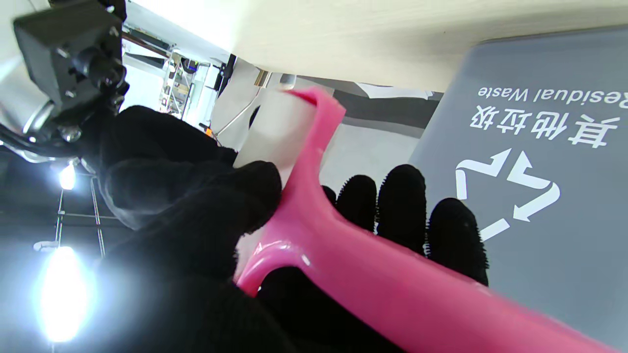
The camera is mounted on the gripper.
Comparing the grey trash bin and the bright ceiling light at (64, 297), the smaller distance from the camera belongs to the grey trash bin.
